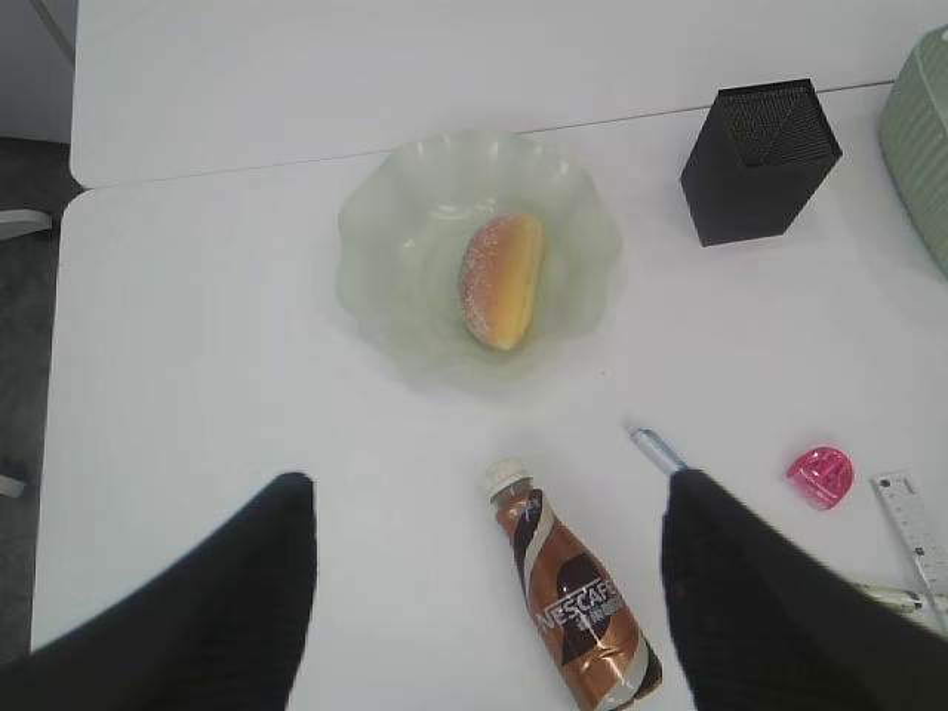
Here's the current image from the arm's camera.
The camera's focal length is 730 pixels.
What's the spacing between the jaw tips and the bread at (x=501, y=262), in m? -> 0.430 m
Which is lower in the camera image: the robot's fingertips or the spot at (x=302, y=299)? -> the robot's fingertips
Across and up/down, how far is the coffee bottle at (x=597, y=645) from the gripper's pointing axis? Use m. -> right 0.069 m, down 0.262 m
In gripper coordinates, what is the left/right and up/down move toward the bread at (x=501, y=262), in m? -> right 0.014 m, down 0.074 m
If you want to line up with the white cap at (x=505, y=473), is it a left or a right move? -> right
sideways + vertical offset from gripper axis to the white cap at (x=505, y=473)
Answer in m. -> right 0.016 m, down 0.198 m
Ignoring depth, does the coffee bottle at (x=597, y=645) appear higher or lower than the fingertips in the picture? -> lower
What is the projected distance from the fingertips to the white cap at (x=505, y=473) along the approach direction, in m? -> 0.332 m
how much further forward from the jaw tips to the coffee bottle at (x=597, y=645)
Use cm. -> 24.4 cm
